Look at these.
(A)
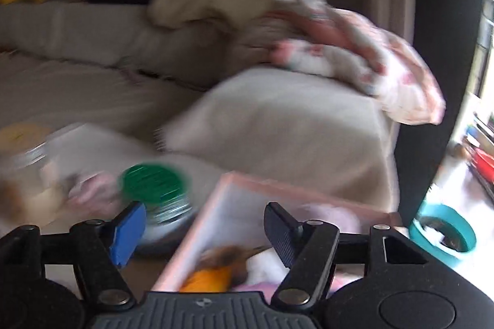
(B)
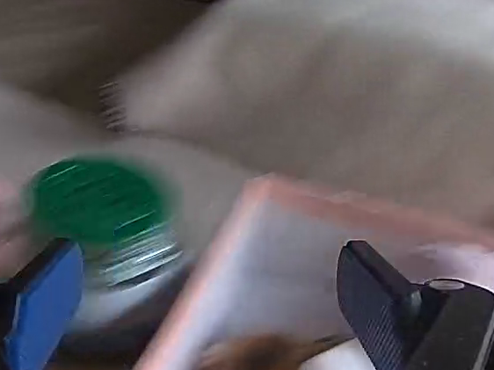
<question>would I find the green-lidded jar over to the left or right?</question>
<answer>left</answer>
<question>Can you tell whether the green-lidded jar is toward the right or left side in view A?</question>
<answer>left</answer>
